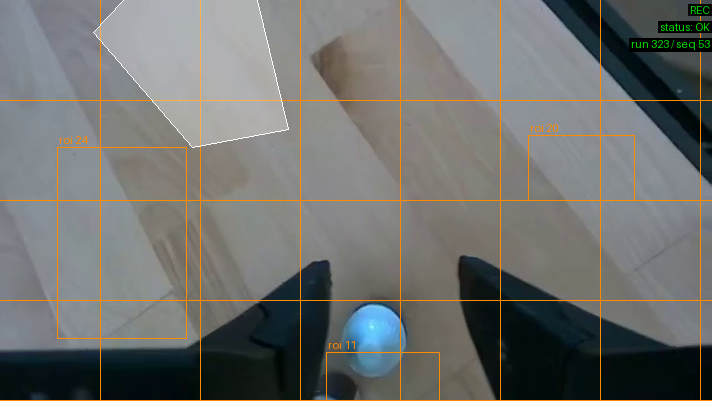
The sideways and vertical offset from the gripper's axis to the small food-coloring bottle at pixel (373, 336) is 0.007 metres left and 0.005 metres down.
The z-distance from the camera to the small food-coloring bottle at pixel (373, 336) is 0.088 metres.
